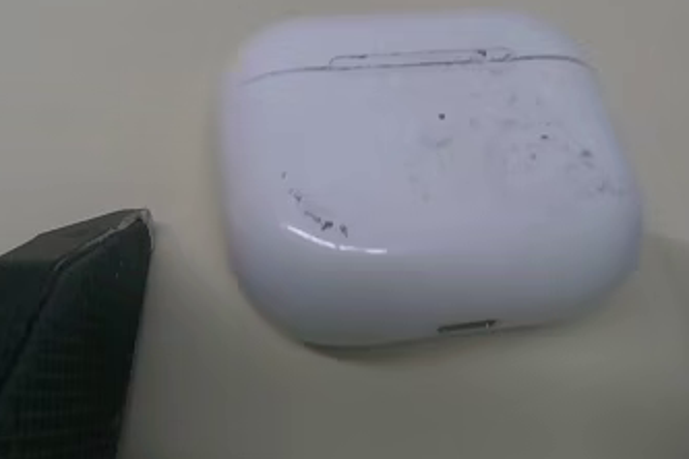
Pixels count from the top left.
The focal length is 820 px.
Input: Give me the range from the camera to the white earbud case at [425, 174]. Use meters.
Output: Maybe 0.095 m.
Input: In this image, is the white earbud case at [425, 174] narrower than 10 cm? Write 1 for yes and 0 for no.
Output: 1
